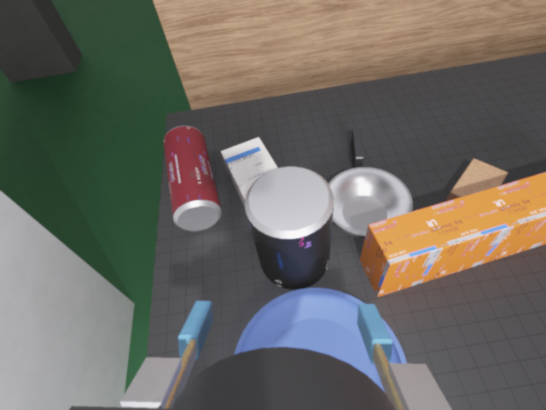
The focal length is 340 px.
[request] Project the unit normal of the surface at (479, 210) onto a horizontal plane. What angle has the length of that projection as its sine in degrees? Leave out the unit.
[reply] 0
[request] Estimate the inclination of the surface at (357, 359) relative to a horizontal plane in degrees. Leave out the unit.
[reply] 0
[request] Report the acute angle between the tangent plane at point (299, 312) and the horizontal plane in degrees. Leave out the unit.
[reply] 22
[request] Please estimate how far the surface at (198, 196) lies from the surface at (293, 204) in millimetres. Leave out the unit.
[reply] 132
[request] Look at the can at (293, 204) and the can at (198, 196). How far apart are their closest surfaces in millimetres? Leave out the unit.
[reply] 57
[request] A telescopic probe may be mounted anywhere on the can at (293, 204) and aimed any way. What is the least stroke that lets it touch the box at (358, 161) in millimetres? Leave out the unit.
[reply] 100
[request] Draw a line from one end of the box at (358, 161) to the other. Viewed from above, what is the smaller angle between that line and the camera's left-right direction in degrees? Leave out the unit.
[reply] 86
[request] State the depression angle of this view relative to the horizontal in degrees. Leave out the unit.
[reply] 54
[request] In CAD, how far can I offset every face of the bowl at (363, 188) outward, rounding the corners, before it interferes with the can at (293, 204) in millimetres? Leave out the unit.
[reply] 14
